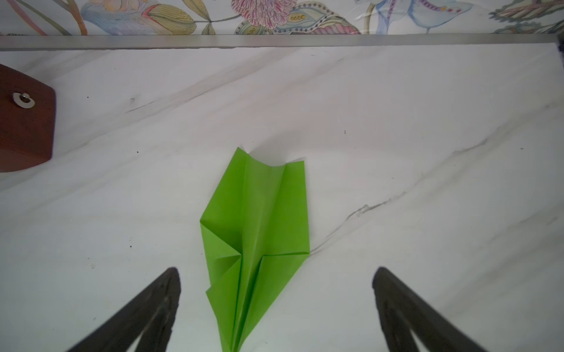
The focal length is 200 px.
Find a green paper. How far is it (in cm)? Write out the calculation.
Position in the image: (251, 223)
Edges: (205, 252), (309, 245)
Apparent size = √((309 - 205)² + (252 - 245)²) = 104 px
True size ≈ 11.6 cm
Depth = focal length × true size / apparent size = 200 × 11.6 / 104 = 22.3 cm
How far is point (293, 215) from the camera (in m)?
0.236
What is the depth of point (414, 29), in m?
0.305
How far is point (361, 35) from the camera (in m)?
0.306
